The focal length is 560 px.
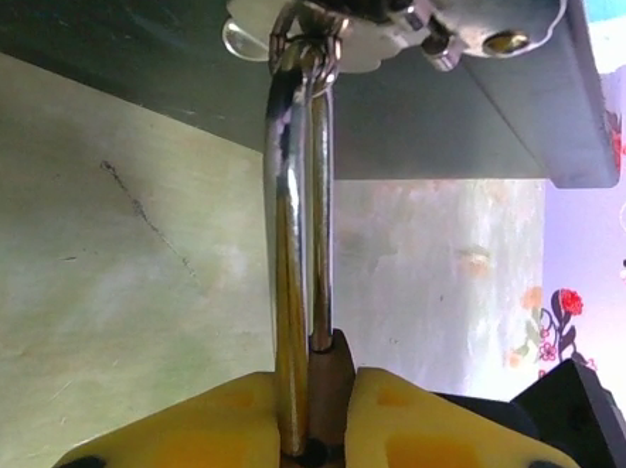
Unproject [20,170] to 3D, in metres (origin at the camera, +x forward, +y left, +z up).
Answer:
(0.094, 0.050, 0.011)

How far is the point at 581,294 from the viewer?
0.640 m

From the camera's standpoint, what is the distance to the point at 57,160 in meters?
0.100

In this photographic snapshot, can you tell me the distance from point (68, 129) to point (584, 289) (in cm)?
64.8

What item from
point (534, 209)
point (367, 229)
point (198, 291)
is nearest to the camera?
point (198, 291)

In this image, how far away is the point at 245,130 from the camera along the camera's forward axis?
130 mm

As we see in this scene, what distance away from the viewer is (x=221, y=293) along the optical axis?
0.142 m

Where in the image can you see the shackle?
[299,208]

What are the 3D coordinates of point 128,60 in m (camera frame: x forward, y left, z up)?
(0.090, 0.031, 0.029)

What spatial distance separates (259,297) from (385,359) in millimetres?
99

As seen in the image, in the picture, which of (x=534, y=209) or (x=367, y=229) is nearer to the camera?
(x=367, y=229)

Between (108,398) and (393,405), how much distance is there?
6.3 cm

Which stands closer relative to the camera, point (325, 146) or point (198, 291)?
point (325, 146)

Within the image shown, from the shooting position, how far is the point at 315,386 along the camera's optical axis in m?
0.082

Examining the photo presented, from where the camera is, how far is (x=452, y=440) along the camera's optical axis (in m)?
0.073

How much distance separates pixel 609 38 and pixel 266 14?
38.6 centimetres

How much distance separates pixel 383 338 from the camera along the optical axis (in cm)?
23.3

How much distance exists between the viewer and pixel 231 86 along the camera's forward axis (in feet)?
0.327
